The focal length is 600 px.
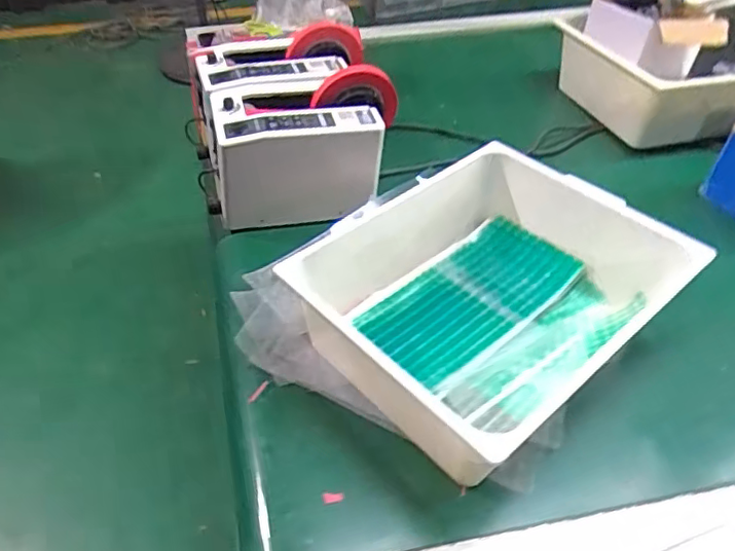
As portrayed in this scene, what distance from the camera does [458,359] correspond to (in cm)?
64.2

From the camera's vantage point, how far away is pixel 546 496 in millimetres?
562

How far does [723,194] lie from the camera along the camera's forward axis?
35.05 inches

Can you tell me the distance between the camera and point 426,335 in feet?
2.20

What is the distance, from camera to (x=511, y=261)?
0.76 meters

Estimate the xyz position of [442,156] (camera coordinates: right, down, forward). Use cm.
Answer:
(11.5, -18.4, 93.7)

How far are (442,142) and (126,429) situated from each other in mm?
1198

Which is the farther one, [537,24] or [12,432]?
[12,432]

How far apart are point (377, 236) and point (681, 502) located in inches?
15.12

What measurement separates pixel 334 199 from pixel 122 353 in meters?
1.09

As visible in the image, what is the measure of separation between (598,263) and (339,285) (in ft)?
1.01

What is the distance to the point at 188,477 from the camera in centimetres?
156.1

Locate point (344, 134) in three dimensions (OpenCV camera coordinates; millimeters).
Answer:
(-28, -174, 737)

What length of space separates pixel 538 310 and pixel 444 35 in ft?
2.66

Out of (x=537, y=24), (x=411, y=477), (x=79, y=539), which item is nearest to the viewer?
(x=411, y=477)

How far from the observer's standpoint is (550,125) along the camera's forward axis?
39.35 inches

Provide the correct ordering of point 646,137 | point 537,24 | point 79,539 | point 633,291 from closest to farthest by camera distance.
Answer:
point 633,291 < point 646,137 < point 537,24 < point 79,539

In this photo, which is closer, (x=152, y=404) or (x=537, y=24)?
(x=537, y=24)

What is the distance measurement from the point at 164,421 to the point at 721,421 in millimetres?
1338

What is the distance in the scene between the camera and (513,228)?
0.78 meters

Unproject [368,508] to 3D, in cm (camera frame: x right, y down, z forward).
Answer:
(0.0, 21.1, 54.4)

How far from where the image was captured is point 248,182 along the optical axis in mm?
761

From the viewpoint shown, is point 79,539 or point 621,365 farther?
point 79,539
